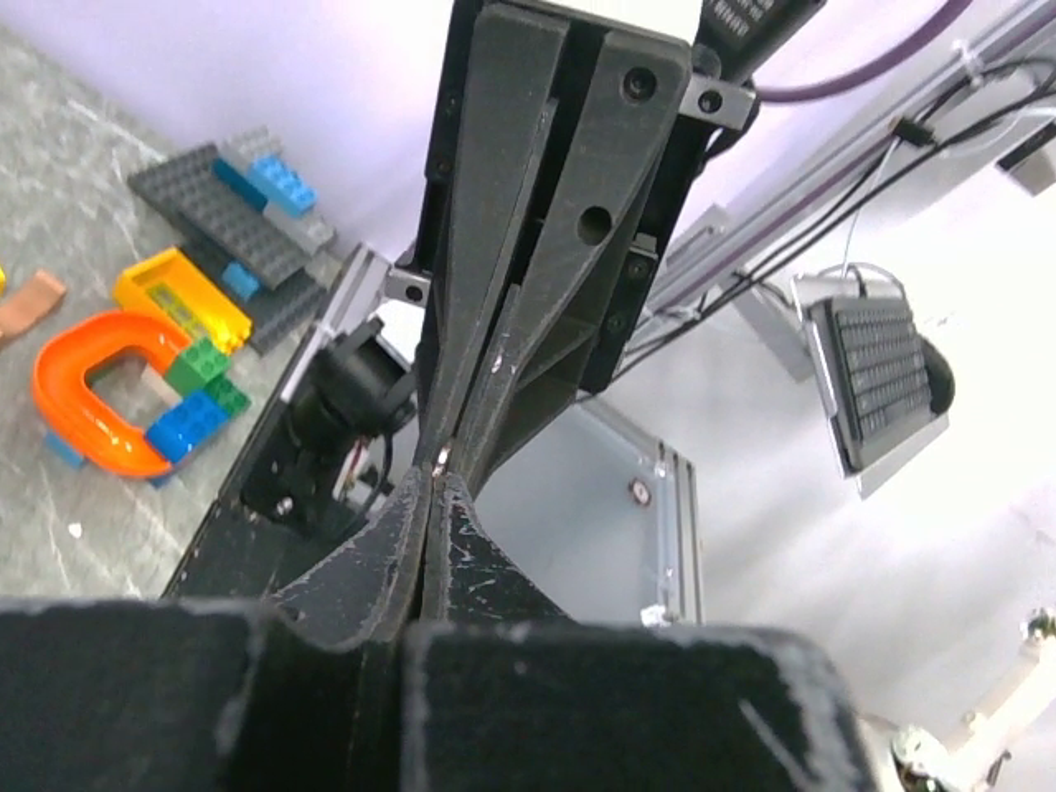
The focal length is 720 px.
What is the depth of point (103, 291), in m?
0.604
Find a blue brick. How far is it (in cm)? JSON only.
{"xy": [271, 177], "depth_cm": 68.6}
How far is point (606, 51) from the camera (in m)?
0.163
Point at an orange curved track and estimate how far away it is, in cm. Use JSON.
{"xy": [116, 334], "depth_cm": 54.8}
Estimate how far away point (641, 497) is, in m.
0.937
